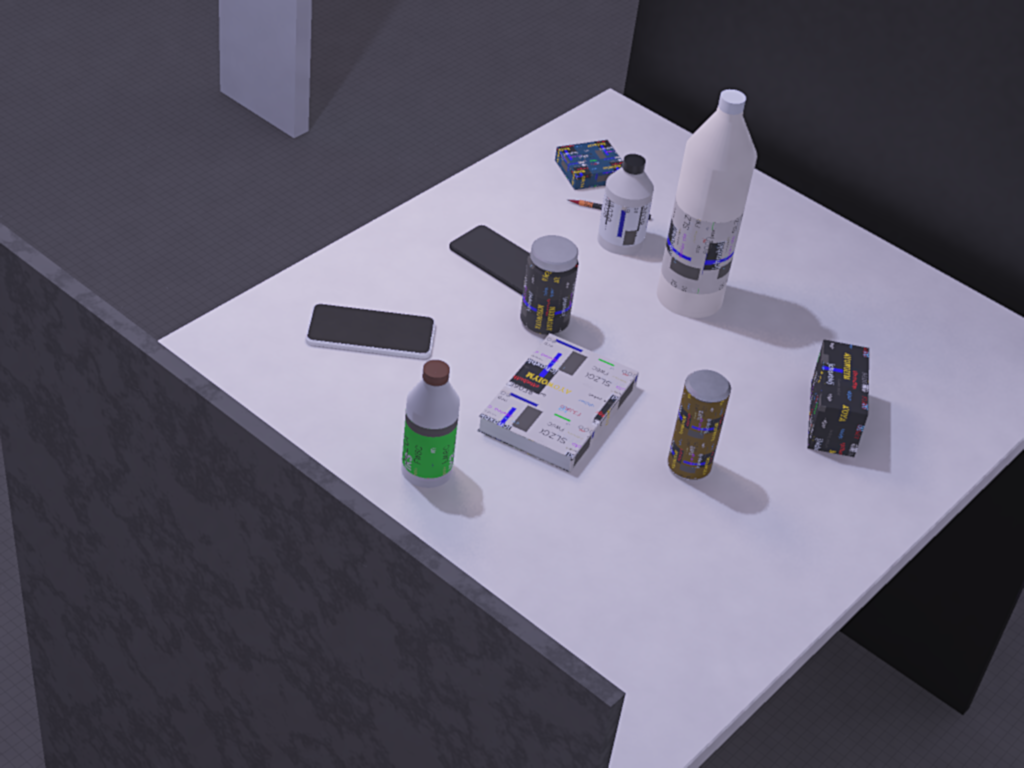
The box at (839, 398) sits 6.7 feet from the camera.
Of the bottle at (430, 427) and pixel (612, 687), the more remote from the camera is the bottle at (430, 427).
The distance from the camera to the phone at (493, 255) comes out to 7.5 feet.
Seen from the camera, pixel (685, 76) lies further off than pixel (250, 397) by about 1.8 feet.
